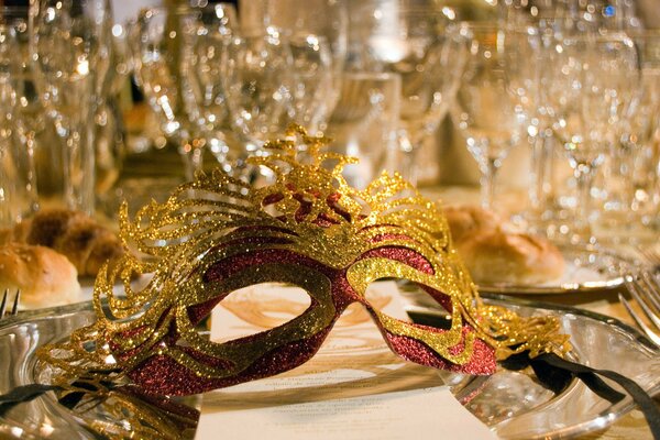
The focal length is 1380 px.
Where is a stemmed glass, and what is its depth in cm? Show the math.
Position in the image: (593, 107)
Opposite edges: (575, 241), (602, 32)
Apparent span = sqrt((602 - 575)^2 + (241 - 32)^2) = 211 px
Real span ≈ 15.3 cm
Distance = focal length * real span / apparent span = 1380 * 15.3 / 211 = 100.1 cm
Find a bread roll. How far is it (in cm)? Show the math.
Position in the image: (510, 259)
Opposite edges: (459, 252), (563, 264)
Apparent span = sqrt((563 - 459)^2 + (264 - 252)^2) = 105 px
Real span ≈ 6.9 cm
Distance = focal length * real span / apparent span = 1380 * 6.9 / 105 = 90.7 cm
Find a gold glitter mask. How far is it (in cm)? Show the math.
Position in the image: (296, 255)
Opposite edges: (41, 352), (556, 321)
Apparent span = sqrt((556 - 41)^2 + (352 - 321)^2) = 516 px
Real span ≈ 25.2 cm
Distance = focal length * real span / apparent span = 1380 * 25.2 / 516 = 67.4 cm
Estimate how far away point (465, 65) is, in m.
1.145
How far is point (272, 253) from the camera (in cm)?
66.5
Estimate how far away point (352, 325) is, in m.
0.752
